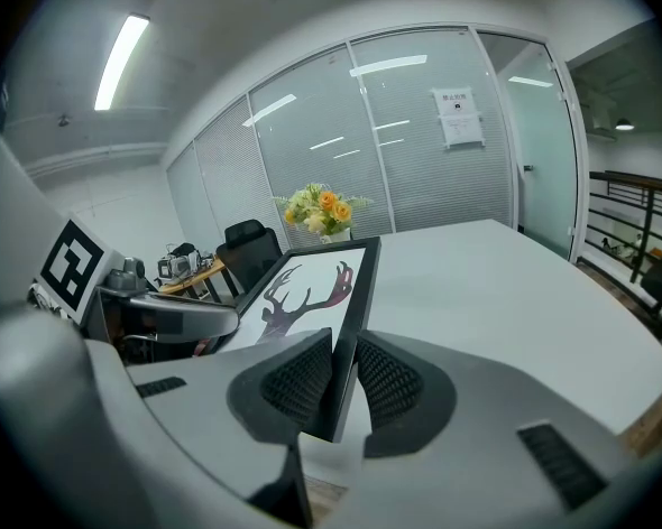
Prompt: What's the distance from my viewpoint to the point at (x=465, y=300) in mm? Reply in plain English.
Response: Its depth is about 327 mm.

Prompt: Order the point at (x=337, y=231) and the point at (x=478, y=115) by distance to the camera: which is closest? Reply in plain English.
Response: The point at (x=337, y=231) is the nearer one.

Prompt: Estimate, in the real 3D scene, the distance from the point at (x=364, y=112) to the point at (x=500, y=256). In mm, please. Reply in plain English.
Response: Around 1361 mm, point to point.

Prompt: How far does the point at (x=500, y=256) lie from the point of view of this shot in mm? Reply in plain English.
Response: Close to 407 mm.

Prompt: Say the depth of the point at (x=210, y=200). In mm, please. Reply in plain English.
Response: That's 1936 mm.

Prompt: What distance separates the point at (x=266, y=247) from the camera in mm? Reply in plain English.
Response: Close to 1426 mm.

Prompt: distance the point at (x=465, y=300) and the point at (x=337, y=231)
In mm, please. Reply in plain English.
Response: I get 345 mm.

